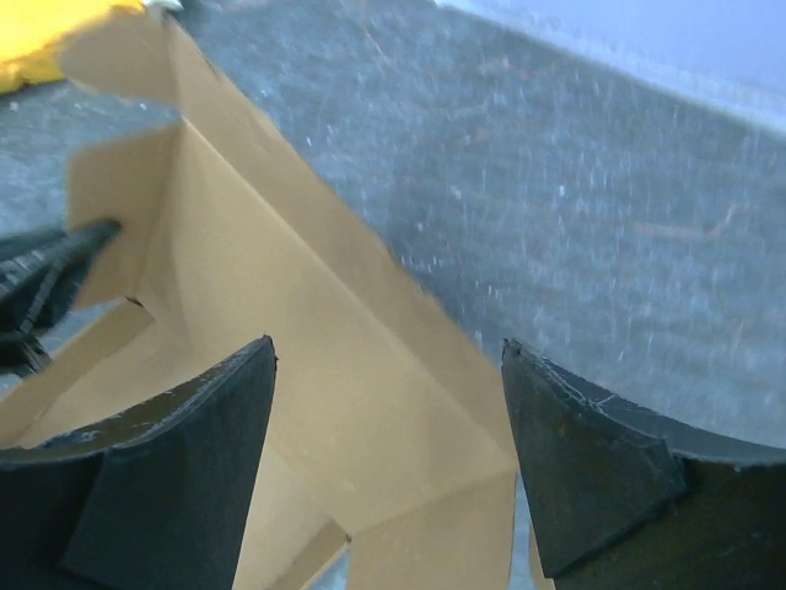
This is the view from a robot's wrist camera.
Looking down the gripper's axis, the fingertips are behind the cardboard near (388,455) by 0.027 m.
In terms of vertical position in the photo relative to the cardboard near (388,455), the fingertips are further up.
